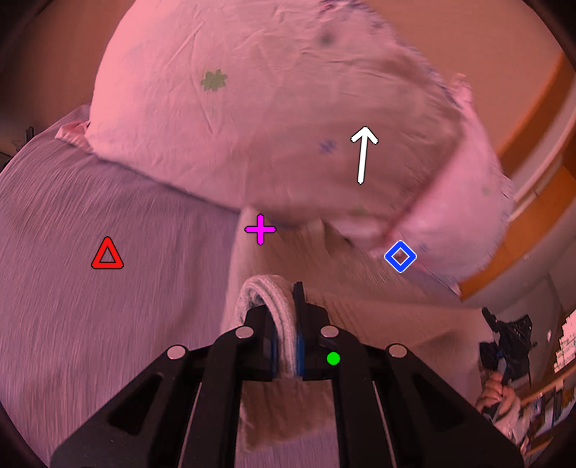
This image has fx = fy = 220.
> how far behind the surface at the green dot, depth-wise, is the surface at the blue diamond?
The surface at the blue diamond is 15.5 in farther back.
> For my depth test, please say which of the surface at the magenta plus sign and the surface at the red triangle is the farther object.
The more distant is the surface at the magenta plus sign.
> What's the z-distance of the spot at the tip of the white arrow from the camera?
It's 8.5 in away.
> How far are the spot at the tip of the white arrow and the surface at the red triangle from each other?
Roughly 11.7 in in a straight line.
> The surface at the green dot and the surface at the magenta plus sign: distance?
7.2 in
